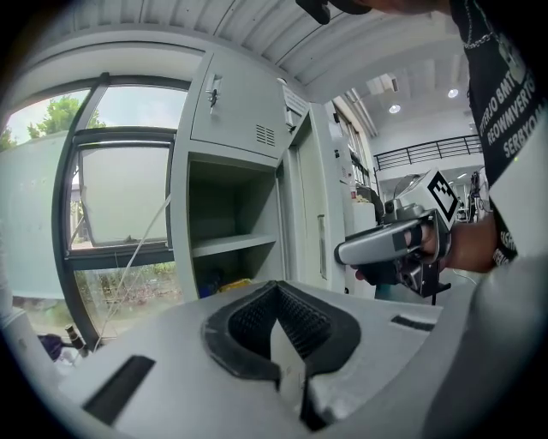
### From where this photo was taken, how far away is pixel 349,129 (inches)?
around 160.2 inches

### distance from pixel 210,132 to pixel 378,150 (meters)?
around 7.692 meters

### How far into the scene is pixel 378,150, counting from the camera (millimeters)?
around 4936 millimeters

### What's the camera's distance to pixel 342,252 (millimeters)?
around 131 millimeters

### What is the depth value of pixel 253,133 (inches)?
around 13.1 inches

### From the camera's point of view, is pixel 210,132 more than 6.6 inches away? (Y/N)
Y

